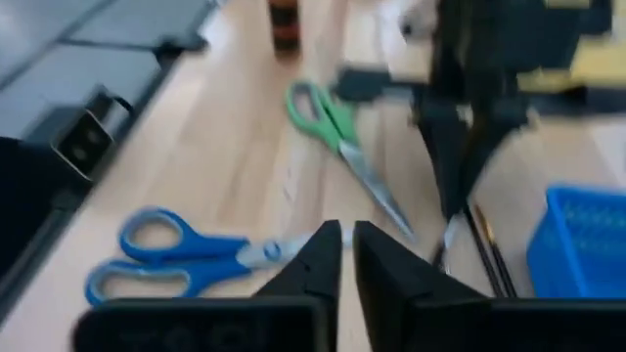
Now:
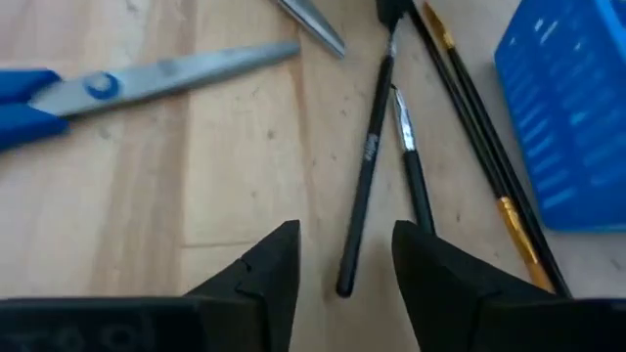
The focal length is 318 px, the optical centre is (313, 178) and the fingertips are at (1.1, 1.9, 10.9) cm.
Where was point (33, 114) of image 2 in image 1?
[237, 265]
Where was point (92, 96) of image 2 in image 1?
[266, 257]
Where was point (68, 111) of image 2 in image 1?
[253, 265]
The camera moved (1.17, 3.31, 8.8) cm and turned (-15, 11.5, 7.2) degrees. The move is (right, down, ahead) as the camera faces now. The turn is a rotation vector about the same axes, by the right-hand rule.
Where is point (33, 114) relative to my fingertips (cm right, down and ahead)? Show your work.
Same point in image 1: (237, 265)
Lens distortion: small
Without the rotation = (237, 265) rotated by (15, -11.5, -7.2) degrees = (177, 196)
Parallax in x = 177 − 33 = 144 px
Pixels from centre = 177 − 313 = -136 px
Depth = (focal length × move right − pixels from centre × move ahead) ÷ parallax = (318 × 1.17 − (-136) × 8.8) ÷ 144 = (372.06 − (-1196.8)) ÷ 144 = 1568.86 ÷ 144 = 10.9 cm
Right of the camera = (x − centre x) × depth ÷ focal length = (33 − 313) × 10.9 ÷ 318 = -9.6 cm
Down from the camera = (y − centre y) × depth ÷ focal length = (114 − 178) × 10.9 ÷ 318 = -2.2 cm
From the fingertips = (right, down, depth) − fingertips = (-9.6, -2.2, 10.9) − (1.1, 1.9, 10.9) = (-10.7, -4.1, 0.0) cm
Would closing now pinch that exact spot? no
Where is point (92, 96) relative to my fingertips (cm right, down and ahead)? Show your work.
Same point in image 1: (266, 257)
Lens distortion: small
Without the rotation = (266, 257) rotated by (15, -11.5, -7.2) degrees = (206, 183)
Parallax in x = 206 − 92 = 114 px
Pixels from centre = 206 − 313 = -107 px
Depth = (focal length × move right − pixels from centre × move ahead) ÷ parallax = (318 × 1.17 − (-107) × 8.8) ÷ 114 = (372.06 − (-941.6)) ÷ 114 = 1313.66 ÷ 114 = 11.5 cm
Right of the camera = (x − centre x) × depth ÷ focal length = (92 − 313) × 11.5 ÷ 318 = -8.0 cm
Down from the camera = (y − centre y) × depth ÷ focal length = (96 − 178) × 11.5 ÷ 318 = -3.0 cm
From the fingertips = (right, down, depth) − fingertips = (-8.0, -3.0, 11.5) − (1.1, 1.9, 10.9) = (-9.1, -4.9, 0.6) cm
Would closing now pinch that exact spot? no
